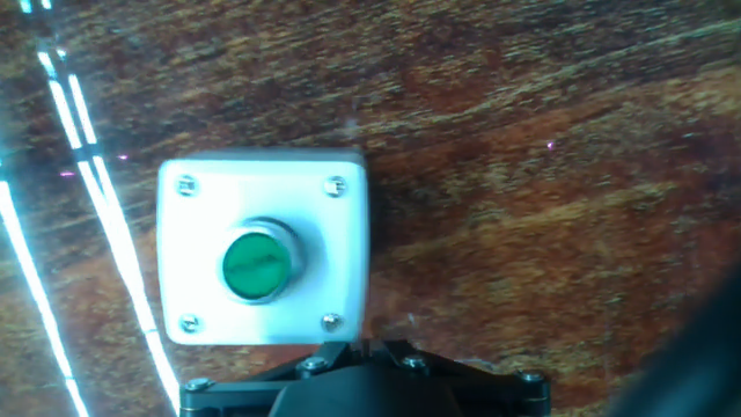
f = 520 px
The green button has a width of 2.3 cm.
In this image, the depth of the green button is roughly 17.7 cm.
